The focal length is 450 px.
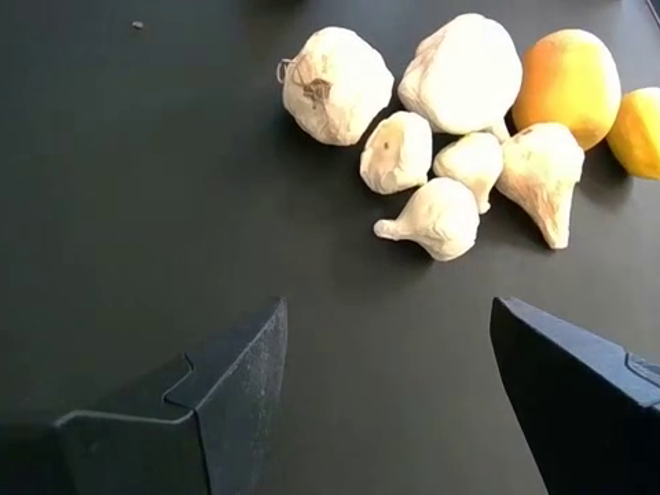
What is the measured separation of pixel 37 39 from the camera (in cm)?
16.7

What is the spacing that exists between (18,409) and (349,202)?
0.132m

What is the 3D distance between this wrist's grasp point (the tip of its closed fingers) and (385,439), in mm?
74

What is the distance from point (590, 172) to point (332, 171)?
0.198m

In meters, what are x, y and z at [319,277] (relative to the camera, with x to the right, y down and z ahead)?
(-0.004, 0.011, 0.176)

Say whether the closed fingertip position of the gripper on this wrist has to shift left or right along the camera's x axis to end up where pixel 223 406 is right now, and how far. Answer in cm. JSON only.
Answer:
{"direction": "left", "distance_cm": 3.3}

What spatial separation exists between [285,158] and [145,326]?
87 mm

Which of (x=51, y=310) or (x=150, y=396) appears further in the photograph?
(x=51, y=310)

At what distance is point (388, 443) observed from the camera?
16.2 cm

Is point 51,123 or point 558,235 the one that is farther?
point 558,235

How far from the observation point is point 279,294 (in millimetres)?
167

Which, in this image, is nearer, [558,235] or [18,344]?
[18,344]

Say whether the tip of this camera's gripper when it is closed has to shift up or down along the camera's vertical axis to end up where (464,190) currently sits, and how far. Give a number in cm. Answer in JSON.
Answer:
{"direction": "up", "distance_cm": 4.2}

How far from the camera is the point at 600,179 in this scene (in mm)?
293

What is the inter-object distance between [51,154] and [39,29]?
0.053 m

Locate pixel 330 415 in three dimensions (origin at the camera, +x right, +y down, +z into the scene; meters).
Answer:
(0.000, 0.059, 0.158)

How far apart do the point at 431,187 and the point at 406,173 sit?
0.038 ft

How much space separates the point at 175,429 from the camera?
0.177 feet

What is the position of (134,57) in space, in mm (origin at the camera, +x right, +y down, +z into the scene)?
(-76, -75, 180)

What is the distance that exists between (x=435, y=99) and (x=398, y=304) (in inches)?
3.73

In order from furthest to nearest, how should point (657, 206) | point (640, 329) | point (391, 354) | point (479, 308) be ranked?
point (657, 206), point (640, 329), point (479, 308), point (391, 354)

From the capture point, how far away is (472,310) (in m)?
0.202

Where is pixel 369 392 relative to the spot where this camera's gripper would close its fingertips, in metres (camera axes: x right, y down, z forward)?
(-0.003, 0.035, 0.058)

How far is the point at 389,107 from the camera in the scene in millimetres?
228

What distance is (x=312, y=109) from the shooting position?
0.563 ft

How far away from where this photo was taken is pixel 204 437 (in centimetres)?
6.1

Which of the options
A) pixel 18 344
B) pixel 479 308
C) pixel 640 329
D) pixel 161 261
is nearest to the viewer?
pixel 18 344
